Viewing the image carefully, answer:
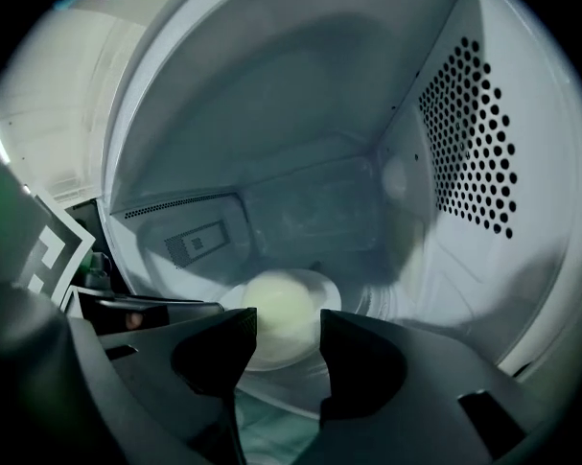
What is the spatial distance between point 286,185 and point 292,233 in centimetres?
10.1

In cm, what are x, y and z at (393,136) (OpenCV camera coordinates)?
(8.6, -8.1, 9.4)

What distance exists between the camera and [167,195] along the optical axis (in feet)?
0.56

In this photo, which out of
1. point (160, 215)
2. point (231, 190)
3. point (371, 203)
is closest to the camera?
point (160, 215)

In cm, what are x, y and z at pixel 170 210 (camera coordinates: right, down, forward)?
(-19.0, -3.6, 18.9)

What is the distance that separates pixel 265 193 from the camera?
0.996ft

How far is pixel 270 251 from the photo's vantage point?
0.34m

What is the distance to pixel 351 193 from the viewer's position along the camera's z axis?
0.781 feet

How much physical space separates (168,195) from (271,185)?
0.617ft

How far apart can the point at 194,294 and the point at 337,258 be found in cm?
26.1

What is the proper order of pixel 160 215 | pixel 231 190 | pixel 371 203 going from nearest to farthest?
pixel 160 215, pixel 371 203, pixel 231 190

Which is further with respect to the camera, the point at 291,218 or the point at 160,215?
the point at 291,218

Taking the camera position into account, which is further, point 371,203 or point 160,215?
point 371,203

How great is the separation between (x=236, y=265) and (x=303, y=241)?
0.15 metres

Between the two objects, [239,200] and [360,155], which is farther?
[239,200]

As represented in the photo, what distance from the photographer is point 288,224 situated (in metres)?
0.31

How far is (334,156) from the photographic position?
0.697 feet

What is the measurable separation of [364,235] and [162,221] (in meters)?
0.34

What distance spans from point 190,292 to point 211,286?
40mm

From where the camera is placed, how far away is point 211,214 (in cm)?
26.9

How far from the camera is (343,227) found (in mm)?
262

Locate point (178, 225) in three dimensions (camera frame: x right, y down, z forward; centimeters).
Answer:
(-18.9, -1.3, 20.9)

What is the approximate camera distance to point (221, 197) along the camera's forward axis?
0.921 ft
